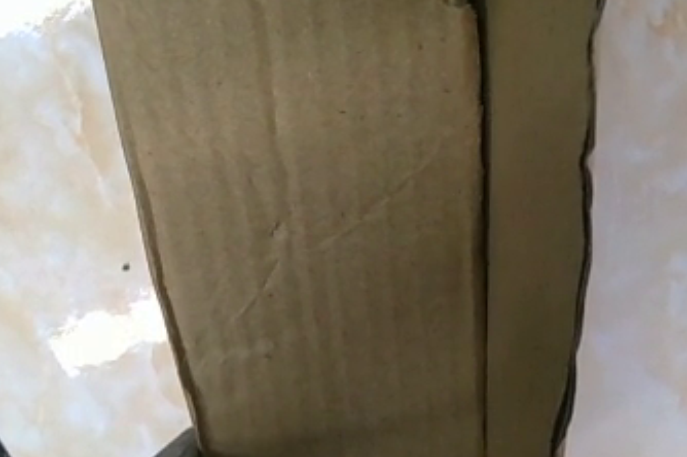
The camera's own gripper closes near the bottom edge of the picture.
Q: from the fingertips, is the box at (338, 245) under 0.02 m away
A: no
